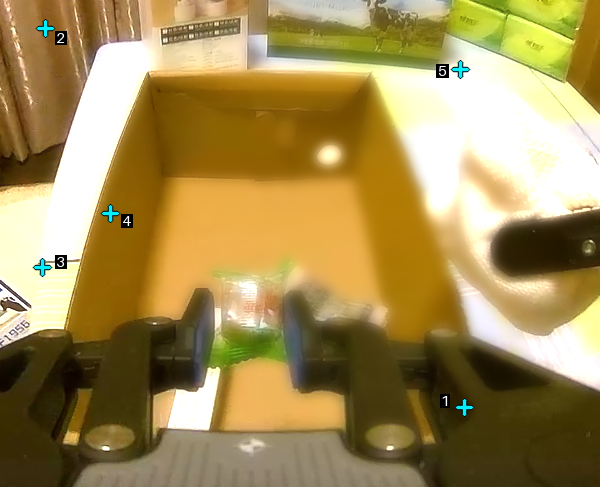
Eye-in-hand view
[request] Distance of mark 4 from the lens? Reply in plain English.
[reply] That's 31.1 cm.
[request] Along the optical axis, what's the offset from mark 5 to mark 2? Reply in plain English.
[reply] Roughly 62.7 cm.
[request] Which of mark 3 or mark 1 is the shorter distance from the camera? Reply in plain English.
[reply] Should be mark 1.
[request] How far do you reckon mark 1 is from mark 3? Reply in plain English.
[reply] Best guess: 42.8 cm.
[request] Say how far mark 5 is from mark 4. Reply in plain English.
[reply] My estimate is 62.0 cm.
